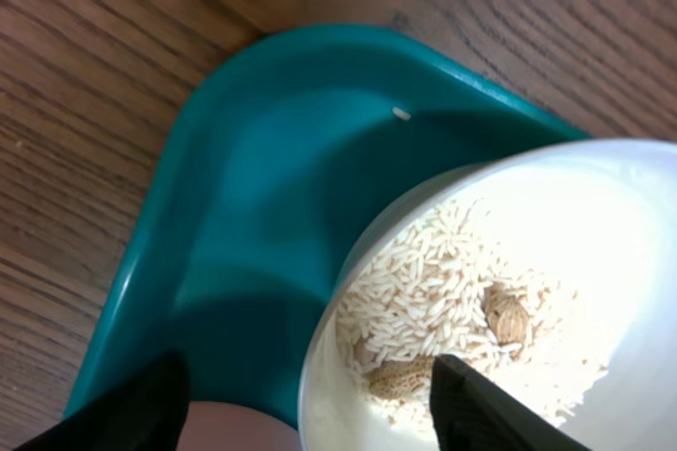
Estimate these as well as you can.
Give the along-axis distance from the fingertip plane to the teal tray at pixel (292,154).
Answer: 4.9 centimetres
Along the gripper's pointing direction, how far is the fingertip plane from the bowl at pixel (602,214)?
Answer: 3.3 centimetres
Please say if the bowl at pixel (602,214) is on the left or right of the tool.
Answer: right
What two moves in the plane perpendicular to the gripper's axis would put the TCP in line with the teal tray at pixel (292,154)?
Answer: 0.5 centimetres to the left; 3.8 centimetres up
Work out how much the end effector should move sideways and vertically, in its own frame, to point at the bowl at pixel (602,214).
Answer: 8.2 centimetres to the right; 2.5 centimetres up
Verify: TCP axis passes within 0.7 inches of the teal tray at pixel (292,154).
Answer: no
